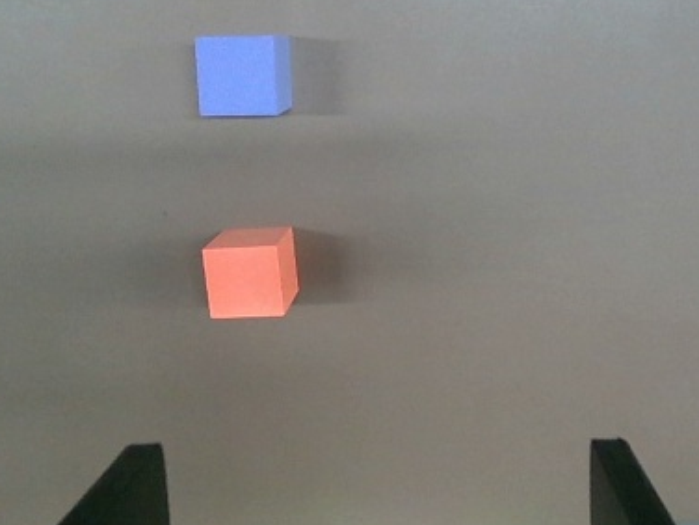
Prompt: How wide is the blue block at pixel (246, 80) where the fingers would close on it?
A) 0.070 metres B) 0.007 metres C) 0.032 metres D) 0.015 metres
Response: A

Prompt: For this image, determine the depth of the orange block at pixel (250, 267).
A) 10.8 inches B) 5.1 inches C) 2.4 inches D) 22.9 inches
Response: D

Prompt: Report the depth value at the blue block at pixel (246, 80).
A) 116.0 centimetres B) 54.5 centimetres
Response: B

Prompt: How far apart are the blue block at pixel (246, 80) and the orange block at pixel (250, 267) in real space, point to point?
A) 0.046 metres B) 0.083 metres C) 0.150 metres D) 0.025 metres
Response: C

